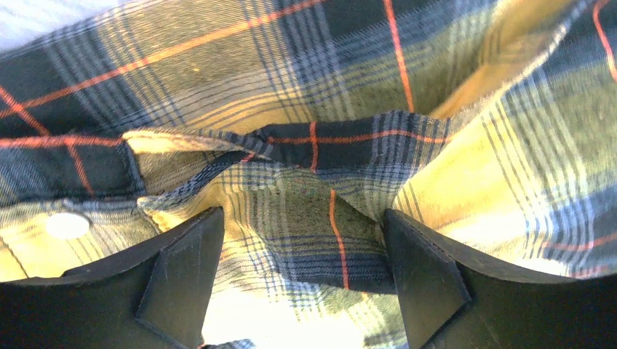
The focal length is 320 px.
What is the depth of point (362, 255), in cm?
14.2
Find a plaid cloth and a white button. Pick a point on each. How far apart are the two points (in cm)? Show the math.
Plaid cloth: pixel (307, 113), depth ~ 13.0 cm
White button: pixel (67, 225), depth ~ 13.1 cm
Offset across the image ~ 11.2 cm
Depth offset = 13.1 - 13.0 = 0.1 cm
Straight-line distance = sqrt(offset across the image**2 + depth offset**2) = sqrt(11.2**2 + 0.1**2) = 11.2 cm
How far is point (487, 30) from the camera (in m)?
0.122
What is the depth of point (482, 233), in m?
0.143
